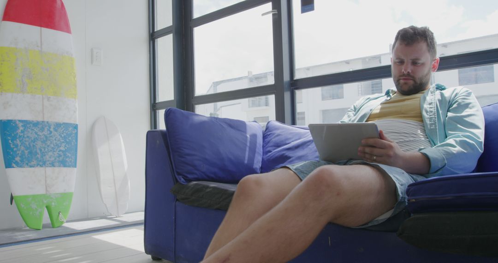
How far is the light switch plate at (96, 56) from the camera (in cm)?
362.9
